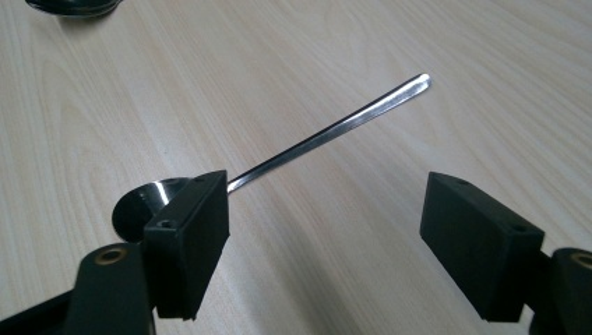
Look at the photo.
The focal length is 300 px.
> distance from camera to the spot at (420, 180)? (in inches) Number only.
6.2
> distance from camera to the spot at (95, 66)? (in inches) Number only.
7.8
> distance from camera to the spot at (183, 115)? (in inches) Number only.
7.1
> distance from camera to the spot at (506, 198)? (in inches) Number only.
6.0
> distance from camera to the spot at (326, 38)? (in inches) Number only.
7.7
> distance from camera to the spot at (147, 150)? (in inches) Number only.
6.8
